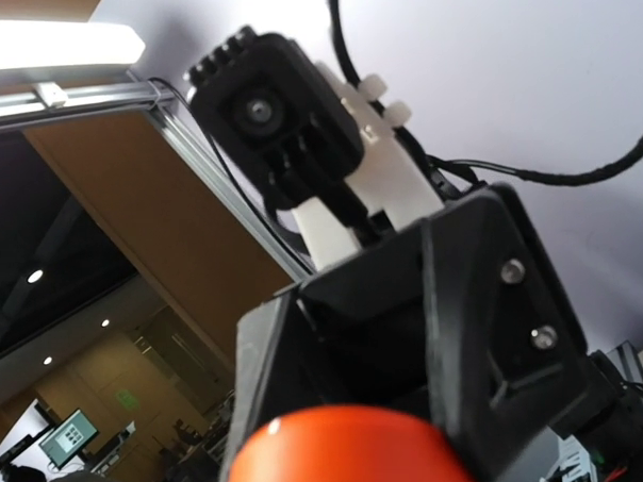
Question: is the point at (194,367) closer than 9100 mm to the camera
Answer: Yes

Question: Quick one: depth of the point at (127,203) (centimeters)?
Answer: 146.6 cm

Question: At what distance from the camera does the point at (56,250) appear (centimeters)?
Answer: 367.3 cm

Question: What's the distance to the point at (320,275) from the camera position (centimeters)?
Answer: 17.4 cm

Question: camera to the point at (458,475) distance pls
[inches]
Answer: 3.5 in

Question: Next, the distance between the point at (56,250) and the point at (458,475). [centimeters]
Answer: 407.0 cm

